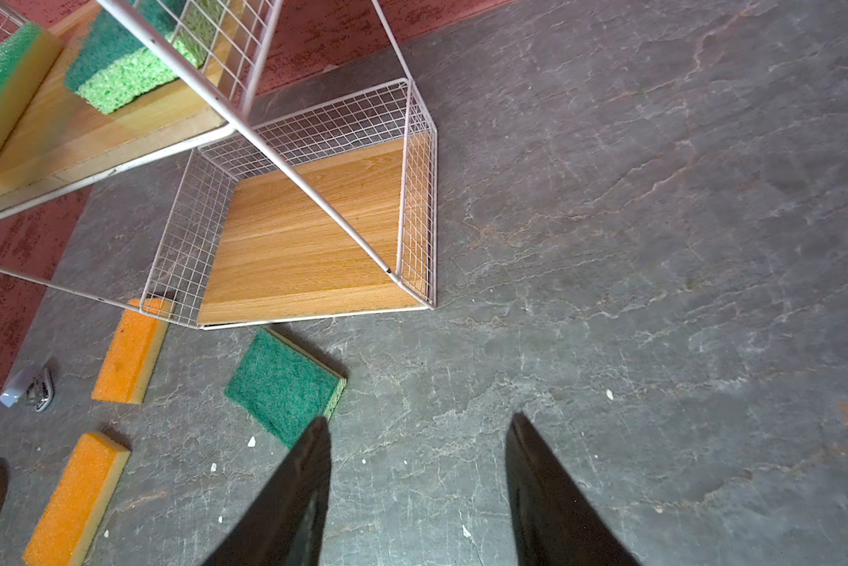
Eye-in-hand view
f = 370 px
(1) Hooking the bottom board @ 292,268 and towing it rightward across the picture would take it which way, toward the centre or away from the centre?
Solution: toward the centre
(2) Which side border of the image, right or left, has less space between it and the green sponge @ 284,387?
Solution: left
